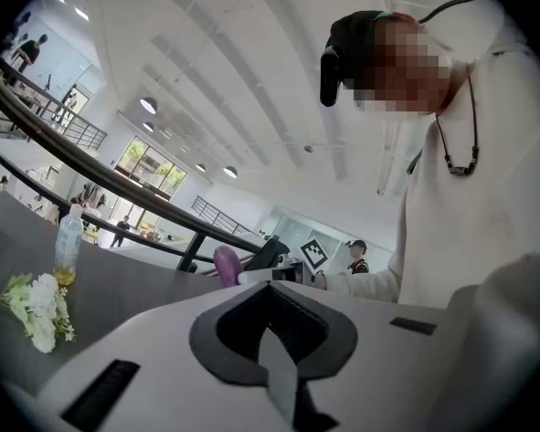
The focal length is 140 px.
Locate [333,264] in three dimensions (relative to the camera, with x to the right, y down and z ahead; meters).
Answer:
(2.189, 1.669, 4.369)

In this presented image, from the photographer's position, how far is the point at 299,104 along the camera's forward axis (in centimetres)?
236.6

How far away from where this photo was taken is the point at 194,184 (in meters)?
6.482

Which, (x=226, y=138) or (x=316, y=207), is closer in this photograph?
(x=316, y=207)

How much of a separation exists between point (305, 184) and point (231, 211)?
3.115 meters

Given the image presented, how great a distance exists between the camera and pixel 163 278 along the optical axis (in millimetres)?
484

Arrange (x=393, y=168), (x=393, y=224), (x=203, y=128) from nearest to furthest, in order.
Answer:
(x=393, y=168)
(x=393, y=224)
(x=203, y=128)

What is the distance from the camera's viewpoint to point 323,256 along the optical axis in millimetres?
274

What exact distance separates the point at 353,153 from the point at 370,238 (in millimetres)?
1969

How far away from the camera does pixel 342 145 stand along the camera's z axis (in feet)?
8.392

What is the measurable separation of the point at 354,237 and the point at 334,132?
7.940 feet

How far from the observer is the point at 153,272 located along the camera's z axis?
1.546 feet

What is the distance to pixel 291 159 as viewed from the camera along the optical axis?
4.151m

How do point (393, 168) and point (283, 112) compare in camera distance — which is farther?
point (283, 112)

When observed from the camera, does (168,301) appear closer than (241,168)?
Yes

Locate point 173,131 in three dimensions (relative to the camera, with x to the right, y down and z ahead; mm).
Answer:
(-4085, -3577, 4559)

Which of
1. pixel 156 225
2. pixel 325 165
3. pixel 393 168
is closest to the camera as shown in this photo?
pixel 393 168

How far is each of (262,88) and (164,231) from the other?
6495 mm

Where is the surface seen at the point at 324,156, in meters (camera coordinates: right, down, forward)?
(1.422, -1.539, 3.278)

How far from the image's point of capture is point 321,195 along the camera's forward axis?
12.801 feet

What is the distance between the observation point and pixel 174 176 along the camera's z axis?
5.885 metres

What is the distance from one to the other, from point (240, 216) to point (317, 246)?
16.884ft

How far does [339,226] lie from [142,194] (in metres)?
3.692
